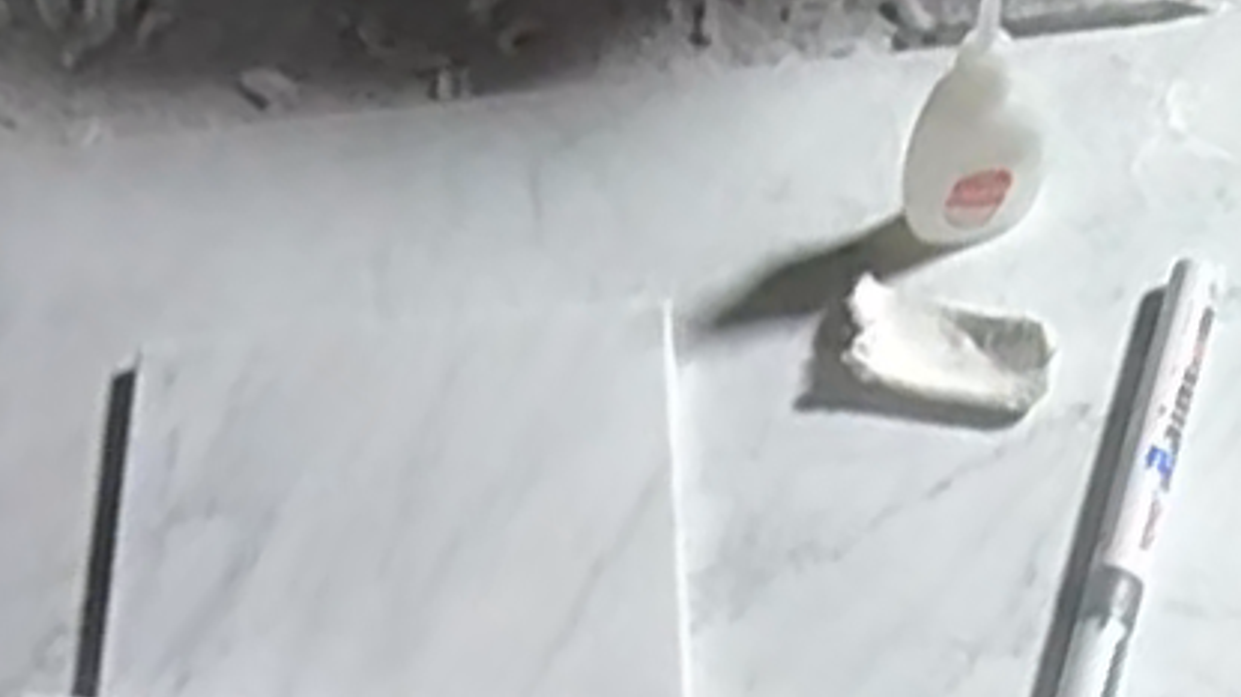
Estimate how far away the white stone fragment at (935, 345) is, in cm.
49.9
